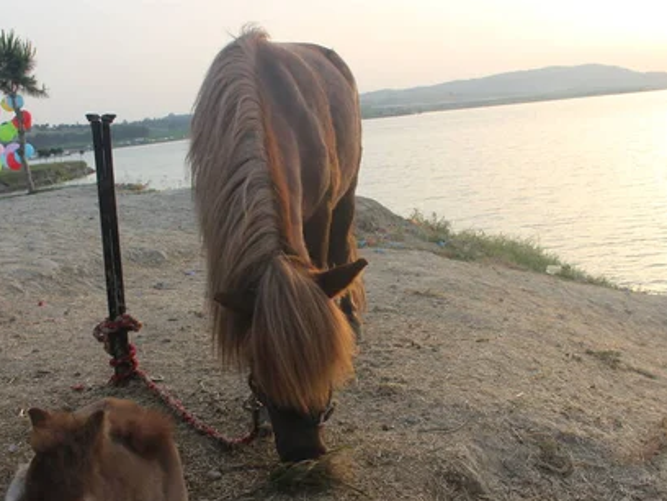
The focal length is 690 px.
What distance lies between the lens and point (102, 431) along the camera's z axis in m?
2.27

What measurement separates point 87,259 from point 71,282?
0.78 metres

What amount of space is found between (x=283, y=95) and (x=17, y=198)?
47.7 feet

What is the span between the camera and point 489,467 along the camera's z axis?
382 cm

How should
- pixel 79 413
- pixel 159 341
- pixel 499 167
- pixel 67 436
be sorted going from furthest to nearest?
pixel 499 167, pixel 159 341, pixel 79 413, pixel 67 436

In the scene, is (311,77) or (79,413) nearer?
(79,413)

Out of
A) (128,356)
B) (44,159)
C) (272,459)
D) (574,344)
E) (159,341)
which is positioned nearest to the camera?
(272,459)

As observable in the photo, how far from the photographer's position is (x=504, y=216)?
19.2 metres

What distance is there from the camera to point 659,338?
8604mm

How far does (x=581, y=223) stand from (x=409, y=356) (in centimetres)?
1432

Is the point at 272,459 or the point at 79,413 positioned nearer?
the point at 79,413

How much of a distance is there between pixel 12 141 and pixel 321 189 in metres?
19.4

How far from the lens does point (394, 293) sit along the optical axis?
755cm

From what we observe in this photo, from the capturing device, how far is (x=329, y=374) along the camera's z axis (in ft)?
9.78

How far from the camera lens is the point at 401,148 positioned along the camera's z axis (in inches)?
1843

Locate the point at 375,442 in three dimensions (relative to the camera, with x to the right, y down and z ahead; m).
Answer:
(0.23, 1.07, 3.87)

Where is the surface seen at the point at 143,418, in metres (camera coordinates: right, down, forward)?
(-0.81, 0.71, 2.88)

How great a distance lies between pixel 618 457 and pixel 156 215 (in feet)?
31.4

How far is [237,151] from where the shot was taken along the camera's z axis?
3.61 meters

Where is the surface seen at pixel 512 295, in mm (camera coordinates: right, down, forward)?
(2176, 551, 8658)

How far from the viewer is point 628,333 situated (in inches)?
334

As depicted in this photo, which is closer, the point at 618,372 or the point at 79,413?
the point at 79,413

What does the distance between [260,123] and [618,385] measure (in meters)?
3.77
